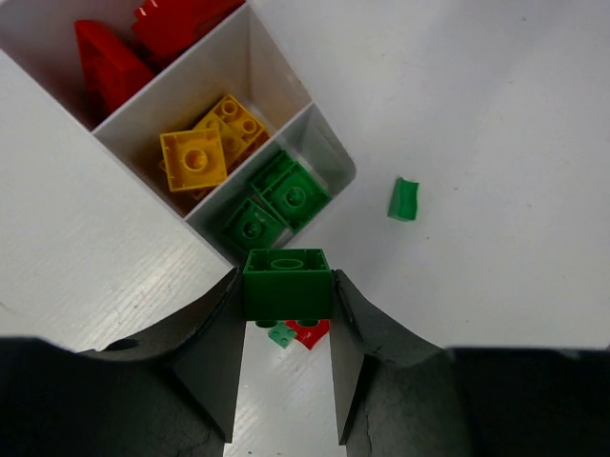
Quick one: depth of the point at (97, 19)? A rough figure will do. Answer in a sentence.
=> The point at (97, 19) sits about 17 cm away.
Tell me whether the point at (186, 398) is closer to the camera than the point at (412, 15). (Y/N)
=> Y.
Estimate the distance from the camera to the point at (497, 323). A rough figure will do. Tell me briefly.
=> Close to 31 cm.
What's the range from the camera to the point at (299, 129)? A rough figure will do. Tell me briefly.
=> Maybe 22 cm.
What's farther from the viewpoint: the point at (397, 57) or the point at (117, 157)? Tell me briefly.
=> The point at (397, 57).
